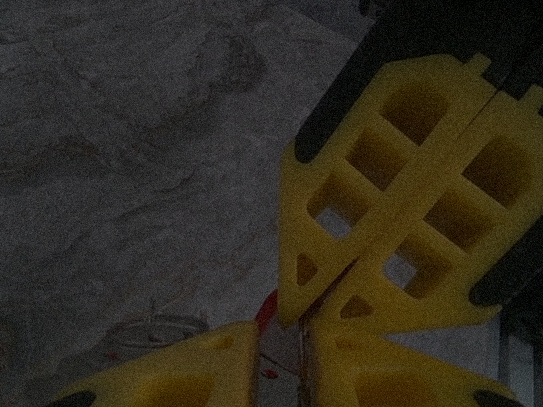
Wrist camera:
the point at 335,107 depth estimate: 0.090 metres.
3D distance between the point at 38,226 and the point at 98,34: 0.239 metres.
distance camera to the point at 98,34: 0.457 metres.
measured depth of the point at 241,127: 0.435 metres.
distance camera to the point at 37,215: 0.313 metres.
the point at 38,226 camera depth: 0.308 metres.
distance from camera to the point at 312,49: 0.569 metres.
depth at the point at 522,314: 0.381 metres.
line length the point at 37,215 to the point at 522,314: 0.380 metres.
